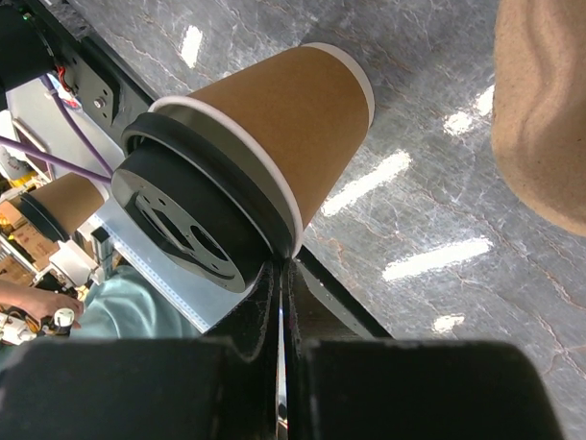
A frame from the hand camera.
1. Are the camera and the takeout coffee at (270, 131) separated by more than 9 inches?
No.
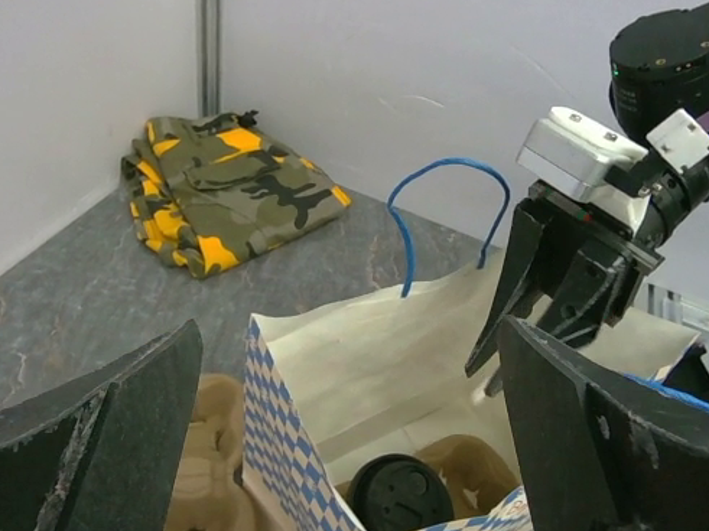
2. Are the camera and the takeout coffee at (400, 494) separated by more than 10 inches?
Yes.
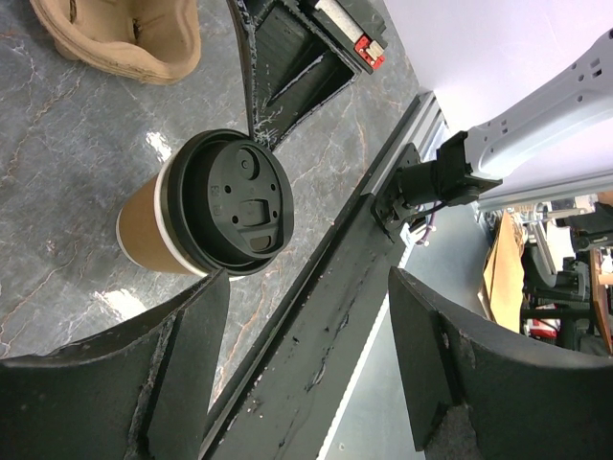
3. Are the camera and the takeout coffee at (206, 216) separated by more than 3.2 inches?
Yes.
